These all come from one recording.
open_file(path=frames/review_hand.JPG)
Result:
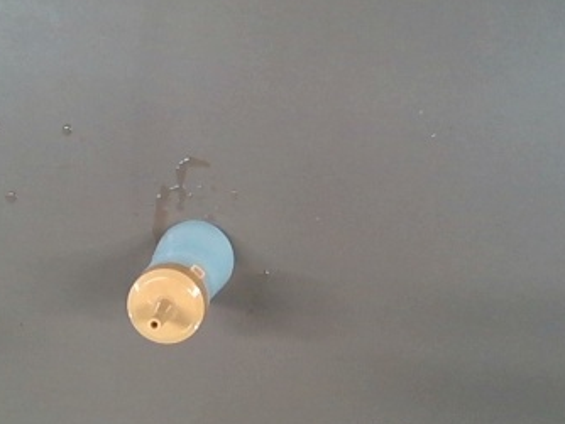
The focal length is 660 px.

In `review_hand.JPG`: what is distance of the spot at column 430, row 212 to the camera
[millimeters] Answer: 593mm.
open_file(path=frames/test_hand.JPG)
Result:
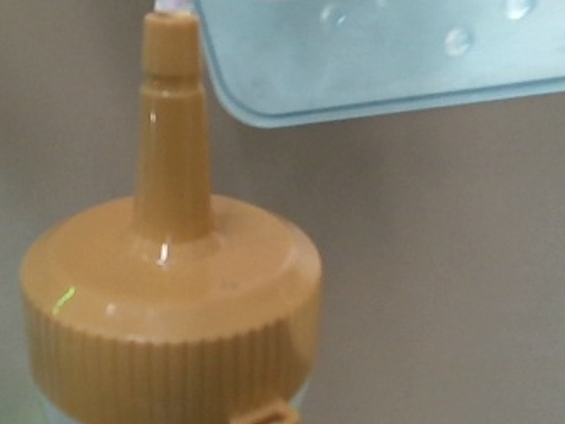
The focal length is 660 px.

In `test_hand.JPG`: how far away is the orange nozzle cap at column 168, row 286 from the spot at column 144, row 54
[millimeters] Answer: Close to 34mm.
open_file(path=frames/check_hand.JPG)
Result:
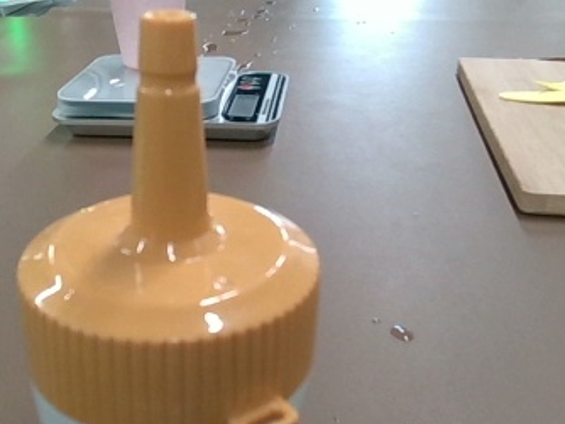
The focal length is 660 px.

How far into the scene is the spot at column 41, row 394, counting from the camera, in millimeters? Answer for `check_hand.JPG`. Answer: Roughly 103mm.
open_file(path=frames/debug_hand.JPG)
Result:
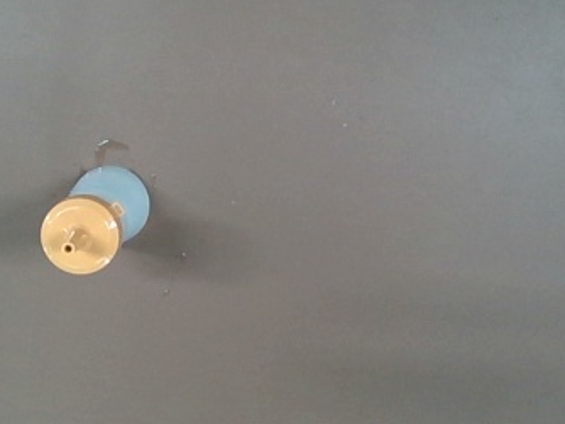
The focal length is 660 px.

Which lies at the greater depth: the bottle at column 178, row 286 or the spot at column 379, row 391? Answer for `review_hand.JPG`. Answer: The spot at column 379, row 391 is more distant.
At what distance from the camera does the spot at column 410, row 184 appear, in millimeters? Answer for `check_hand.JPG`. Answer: Approximately 495mm.
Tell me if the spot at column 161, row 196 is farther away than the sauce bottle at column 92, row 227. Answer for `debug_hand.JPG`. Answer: Yes.
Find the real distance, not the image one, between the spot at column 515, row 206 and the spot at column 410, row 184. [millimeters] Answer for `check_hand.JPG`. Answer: Close to 74mm.
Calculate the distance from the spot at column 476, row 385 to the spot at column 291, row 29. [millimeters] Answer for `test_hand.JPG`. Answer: About 229mm.
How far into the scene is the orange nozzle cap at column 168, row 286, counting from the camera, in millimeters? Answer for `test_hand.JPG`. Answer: About 93mm from the camera.
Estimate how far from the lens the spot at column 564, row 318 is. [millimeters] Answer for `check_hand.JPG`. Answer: Close to 359mm.
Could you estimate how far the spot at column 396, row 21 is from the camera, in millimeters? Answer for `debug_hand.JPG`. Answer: The camera is 599mm from the spot at column 396, row 21.
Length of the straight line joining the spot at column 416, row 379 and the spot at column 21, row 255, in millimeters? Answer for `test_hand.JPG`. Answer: I'd say 244mm.
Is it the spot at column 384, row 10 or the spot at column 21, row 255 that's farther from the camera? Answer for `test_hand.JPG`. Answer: I'd go with the spot at column 21, row 255.
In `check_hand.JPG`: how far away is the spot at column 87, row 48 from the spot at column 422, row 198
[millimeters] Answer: They're about 547mm apart.
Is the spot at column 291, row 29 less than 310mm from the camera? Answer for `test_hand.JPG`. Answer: Yes.
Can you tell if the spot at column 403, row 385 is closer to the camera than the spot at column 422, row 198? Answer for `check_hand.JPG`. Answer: Yes.
